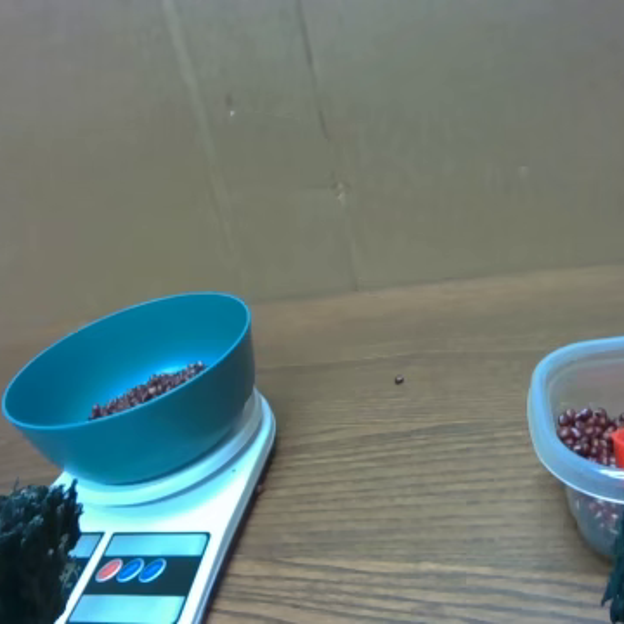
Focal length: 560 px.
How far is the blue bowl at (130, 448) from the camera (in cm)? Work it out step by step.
True span: about 13.6 cm
Edges: (32, 441), (251, 344)
Span in the image = sqrt((251 - 32)^2 + (441 - 344)^2) = 240 px
Distance = focal length * true span / span in the image = 560 * 13.6 / 240 = 31.7 cm
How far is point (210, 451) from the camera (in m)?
0.361
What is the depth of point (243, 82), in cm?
58.1
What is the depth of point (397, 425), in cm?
41.4
